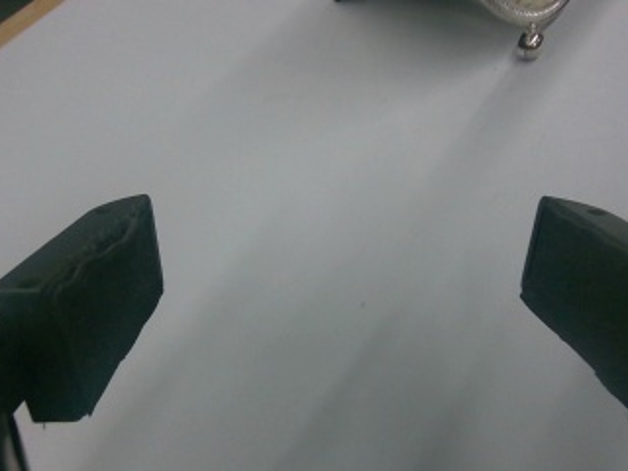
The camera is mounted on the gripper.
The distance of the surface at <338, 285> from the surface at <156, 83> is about 17.5 cm.
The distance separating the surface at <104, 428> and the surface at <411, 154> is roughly 15.4 cm.
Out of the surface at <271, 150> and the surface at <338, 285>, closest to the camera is the surface at <338, 285>.
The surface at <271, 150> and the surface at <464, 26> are 11.8 cm apart.
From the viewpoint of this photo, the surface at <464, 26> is 21.5 cm away.
